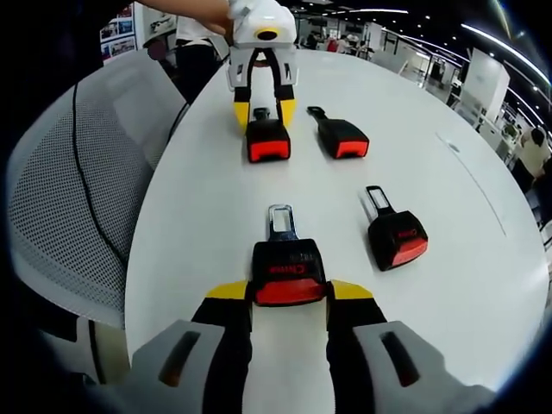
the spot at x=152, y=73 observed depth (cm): 23.3
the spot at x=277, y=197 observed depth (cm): 19.0
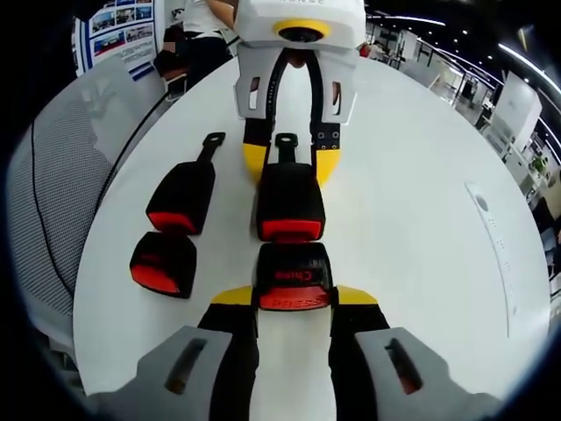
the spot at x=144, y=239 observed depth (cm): 11.6
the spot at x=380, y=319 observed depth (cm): 6.7
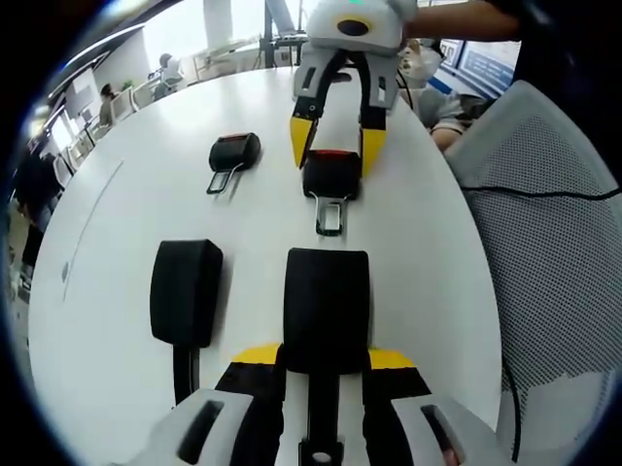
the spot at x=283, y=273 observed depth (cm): 14.8
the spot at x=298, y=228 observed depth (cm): 16.5
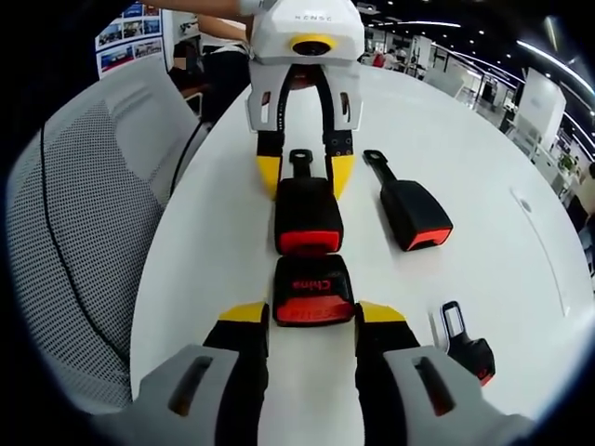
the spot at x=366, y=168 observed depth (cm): 23.7
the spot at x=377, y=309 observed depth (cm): 9.3
